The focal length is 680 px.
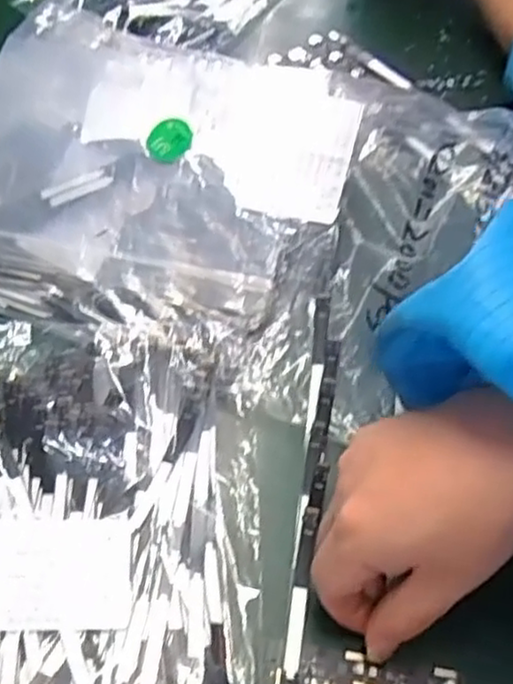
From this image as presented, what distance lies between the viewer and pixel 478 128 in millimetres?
443

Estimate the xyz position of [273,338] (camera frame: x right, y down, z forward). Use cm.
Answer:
(0.6, 0.2, 36.1)

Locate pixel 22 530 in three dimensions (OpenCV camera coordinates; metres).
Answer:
(-0.109, 0.088, 0.294)

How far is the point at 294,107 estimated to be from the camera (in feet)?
1.29

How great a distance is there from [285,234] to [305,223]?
11mm

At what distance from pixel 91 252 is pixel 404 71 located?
10.73 inches

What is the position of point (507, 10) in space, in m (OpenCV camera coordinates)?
(0.155, -0.207, 0.517)

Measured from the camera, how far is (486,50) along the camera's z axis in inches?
20.90

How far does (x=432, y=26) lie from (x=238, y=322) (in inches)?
12.14

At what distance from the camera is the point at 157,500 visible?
30.9cm

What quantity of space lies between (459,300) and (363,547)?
0.09 metres

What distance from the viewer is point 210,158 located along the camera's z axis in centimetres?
38.1

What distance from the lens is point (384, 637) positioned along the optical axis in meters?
0.27

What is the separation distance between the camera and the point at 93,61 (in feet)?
1.39

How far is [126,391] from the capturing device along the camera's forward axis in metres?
0.33

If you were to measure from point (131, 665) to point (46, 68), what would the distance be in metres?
0.35

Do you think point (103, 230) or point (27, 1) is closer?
point (103, 230)

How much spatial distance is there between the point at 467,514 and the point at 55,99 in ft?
1.08

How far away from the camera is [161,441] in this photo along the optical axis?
330 mm
